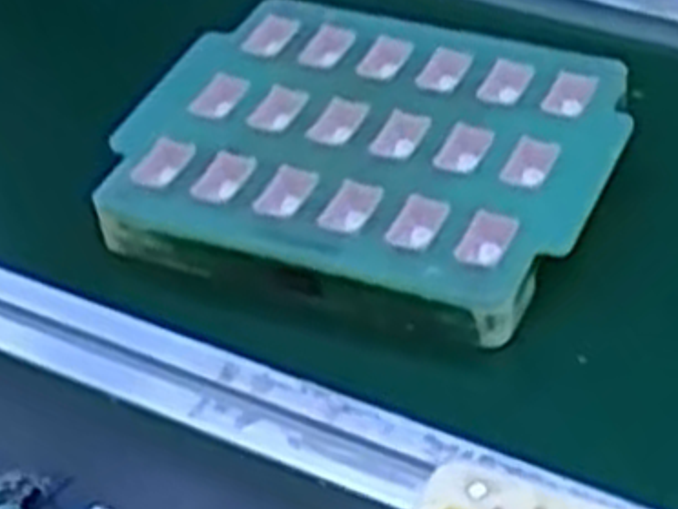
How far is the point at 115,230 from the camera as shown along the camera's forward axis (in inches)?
25.82

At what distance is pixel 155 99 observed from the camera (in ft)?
2.350

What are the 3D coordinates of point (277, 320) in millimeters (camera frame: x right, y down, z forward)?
(-28, 30, 657)

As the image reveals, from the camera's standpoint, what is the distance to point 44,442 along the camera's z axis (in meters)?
0.569

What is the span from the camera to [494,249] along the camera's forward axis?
0.616 m

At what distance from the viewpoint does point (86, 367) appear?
1.992 feet

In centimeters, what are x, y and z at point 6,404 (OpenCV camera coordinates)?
(-13.5, 6.1, 58.7)

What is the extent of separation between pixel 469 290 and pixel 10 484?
20.0cm

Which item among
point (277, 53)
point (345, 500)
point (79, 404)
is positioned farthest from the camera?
point (277, 53)

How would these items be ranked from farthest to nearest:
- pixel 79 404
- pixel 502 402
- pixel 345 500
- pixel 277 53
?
pixel 277 53
pixel 502 402
pixel 79 404
pixel 345 500

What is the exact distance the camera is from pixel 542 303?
63.3 cm

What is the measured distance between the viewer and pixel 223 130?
0.684 m

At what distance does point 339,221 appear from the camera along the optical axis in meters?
0.635

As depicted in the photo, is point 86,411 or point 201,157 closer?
point 86,411

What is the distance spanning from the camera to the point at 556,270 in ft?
2.060

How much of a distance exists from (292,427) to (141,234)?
13.9 centimetres

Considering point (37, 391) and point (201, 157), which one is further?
point (201, 157)

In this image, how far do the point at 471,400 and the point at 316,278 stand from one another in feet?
0.329

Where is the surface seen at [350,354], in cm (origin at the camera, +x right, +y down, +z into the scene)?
(0.6, 4.6, 65.6)

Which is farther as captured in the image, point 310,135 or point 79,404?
point 310,135

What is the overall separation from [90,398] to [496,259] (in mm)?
180
